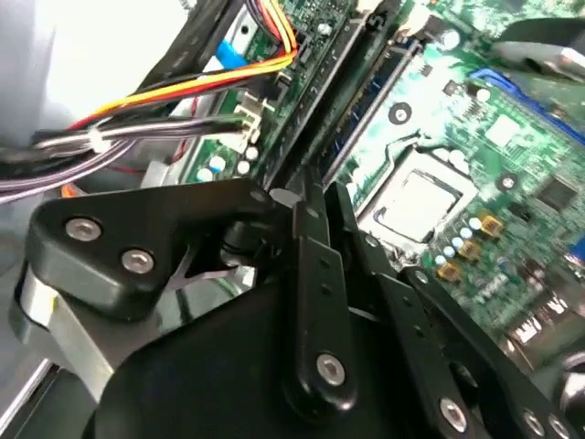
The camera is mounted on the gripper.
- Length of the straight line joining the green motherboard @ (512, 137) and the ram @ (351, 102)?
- 0.09 meters
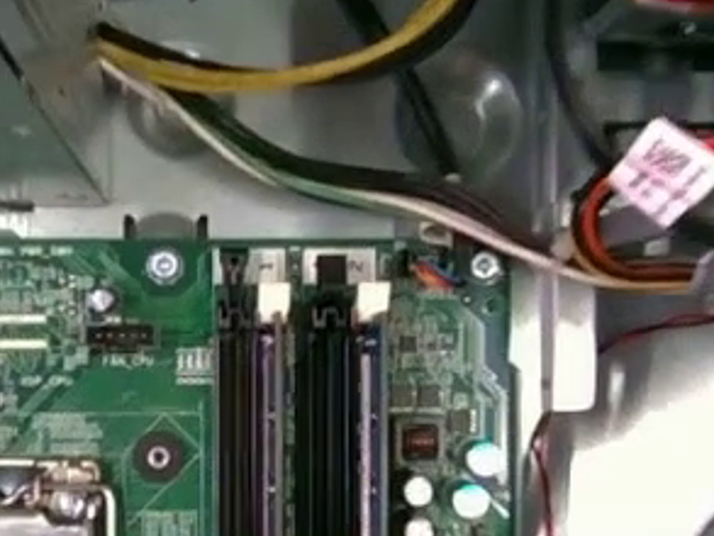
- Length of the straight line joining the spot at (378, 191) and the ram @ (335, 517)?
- 0.07 meters
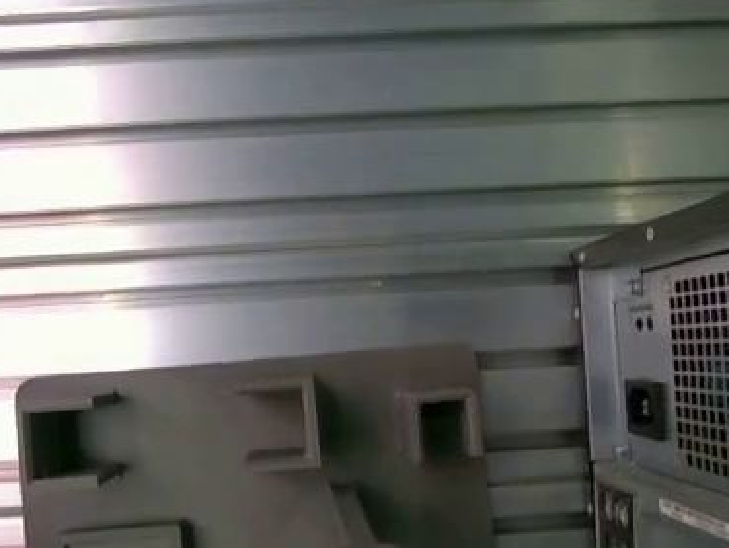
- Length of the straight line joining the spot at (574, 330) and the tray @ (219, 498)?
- 0.19 meters
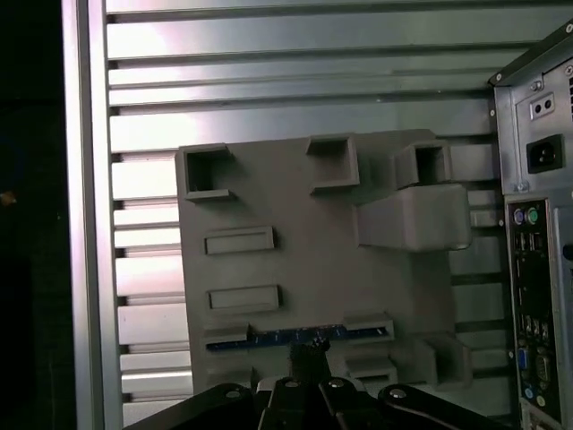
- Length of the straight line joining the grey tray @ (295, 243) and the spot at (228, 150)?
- 0.09 meters
